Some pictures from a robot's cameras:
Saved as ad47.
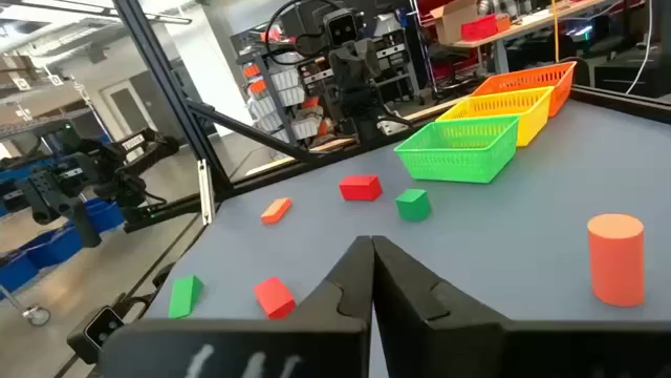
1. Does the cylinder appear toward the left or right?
right
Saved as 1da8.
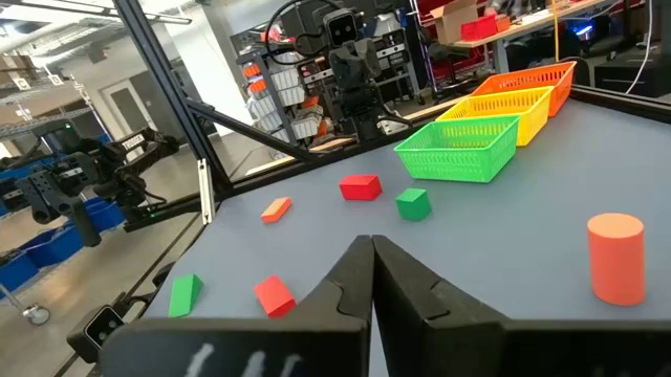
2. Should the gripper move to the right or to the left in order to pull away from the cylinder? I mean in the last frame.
left
